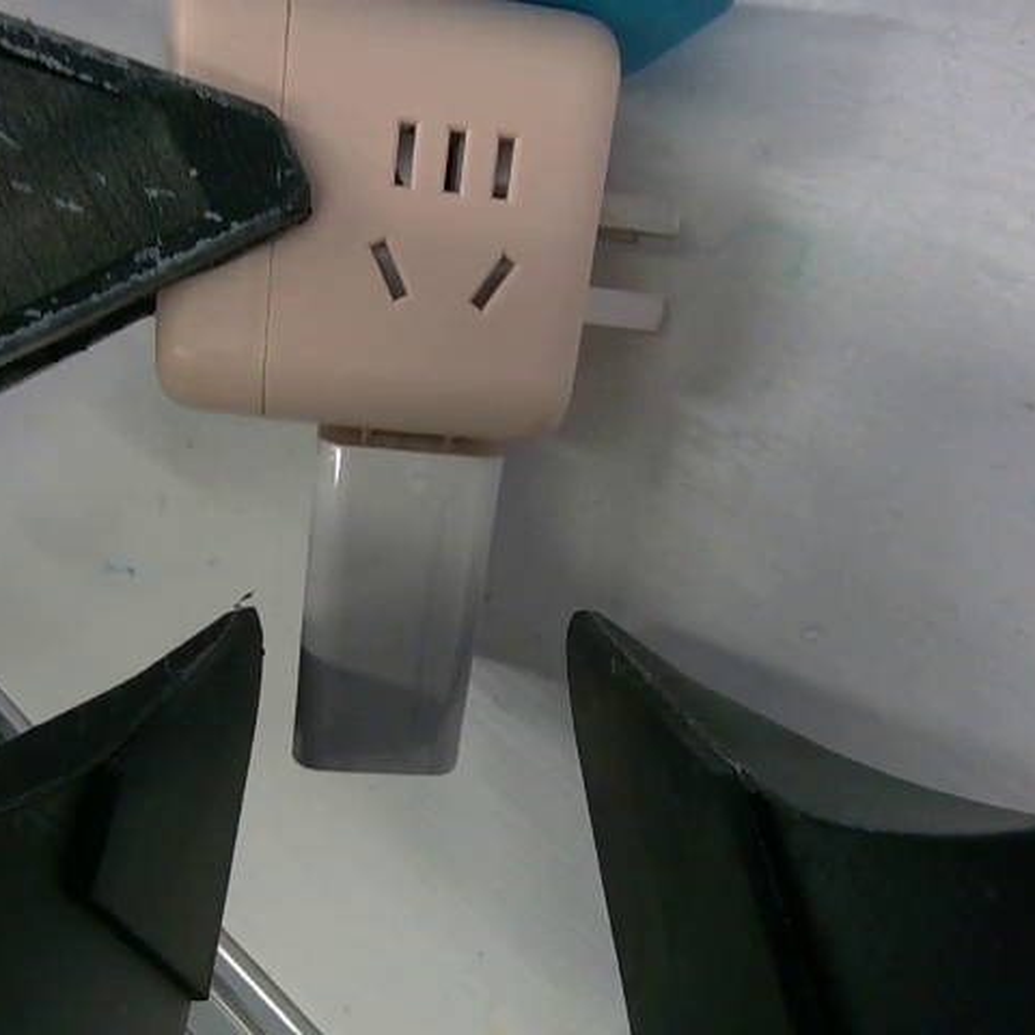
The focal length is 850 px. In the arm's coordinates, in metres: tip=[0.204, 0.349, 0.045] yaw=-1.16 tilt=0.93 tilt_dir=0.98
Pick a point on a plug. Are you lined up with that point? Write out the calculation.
Plug: pixel (410, 324)
Spot straight below the gripper: (412, 633)
Offset right in the picture: about 0.018 m
Offset up in the picture: about 0.050 m
Picture right, in the arm's axes = (cos(yaw), sin(yaw)) = (cos(-1.16), sin(-1.16)) = (0.399, -0.917)
Picture up, in the arm's axes = (-sin(yaw), cos(yaw)) = (0.917, 0.399)
Move = offset right * picture right + offset up * picture up = 0.018 * (0.399, -0.917) + 0.050 * (0.917, 0.399) = (0.053, 0.003) m
Target = tip + move = (0.204, 0.349) + (0.053, 0.003) = (0.257, 0.352) m
Length of the move = sqrt(0.053^2 + 0.003^2) = 0.053 m
Lined up (within 0.02 m)? 0.053 >= 0.02, so no
